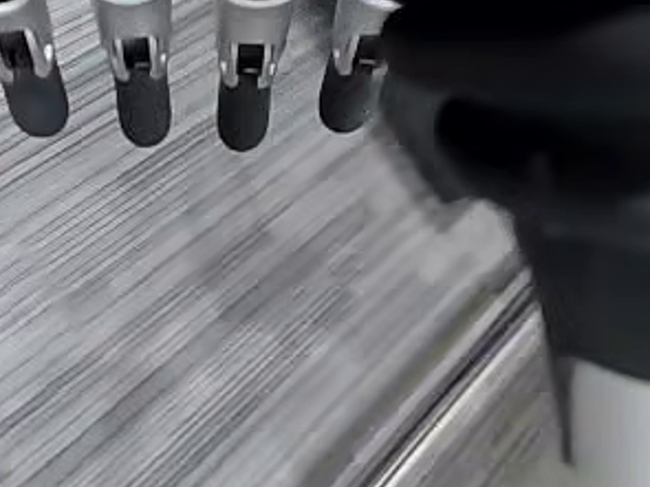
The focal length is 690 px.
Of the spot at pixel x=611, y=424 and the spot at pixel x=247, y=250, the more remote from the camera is the spot at pixel x=247, y=250.
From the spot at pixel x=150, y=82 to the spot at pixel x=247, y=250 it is 539 millimeters.
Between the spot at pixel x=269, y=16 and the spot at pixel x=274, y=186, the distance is 630 millimeters.
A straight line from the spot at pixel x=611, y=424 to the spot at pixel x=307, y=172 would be 702 millimeters long.
